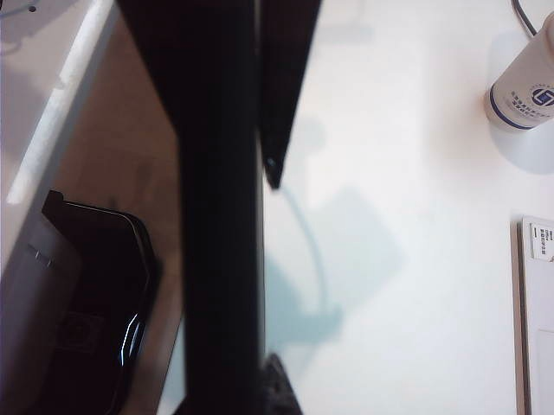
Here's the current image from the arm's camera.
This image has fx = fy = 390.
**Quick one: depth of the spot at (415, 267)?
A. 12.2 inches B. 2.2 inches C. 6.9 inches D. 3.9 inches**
A.

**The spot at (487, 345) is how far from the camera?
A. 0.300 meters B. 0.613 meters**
A.

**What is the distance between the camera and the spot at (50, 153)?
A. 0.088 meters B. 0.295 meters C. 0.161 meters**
B.

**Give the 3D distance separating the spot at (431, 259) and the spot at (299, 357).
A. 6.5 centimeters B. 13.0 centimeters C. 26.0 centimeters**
B.

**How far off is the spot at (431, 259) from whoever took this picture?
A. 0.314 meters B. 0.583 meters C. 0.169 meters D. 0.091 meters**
A.

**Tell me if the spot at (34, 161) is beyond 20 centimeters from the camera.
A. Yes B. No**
A.

